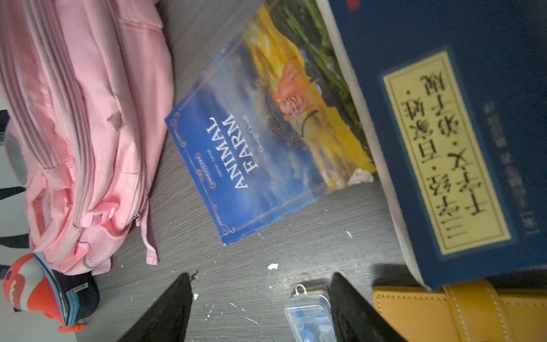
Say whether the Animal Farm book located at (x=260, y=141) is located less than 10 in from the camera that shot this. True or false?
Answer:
True.
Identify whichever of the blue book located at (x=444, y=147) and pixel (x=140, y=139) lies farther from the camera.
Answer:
Pixel (x=140, y=139).
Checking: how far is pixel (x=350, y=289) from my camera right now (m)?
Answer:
0.079 m.
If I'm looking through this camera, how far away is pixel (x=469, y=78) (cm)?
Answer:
9.3 cm.
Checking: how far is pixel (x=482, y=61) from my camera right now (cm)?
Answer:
9.1 cm.
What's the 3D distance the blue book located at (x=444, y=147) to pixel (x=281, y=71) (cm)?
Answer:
11.5 cm.
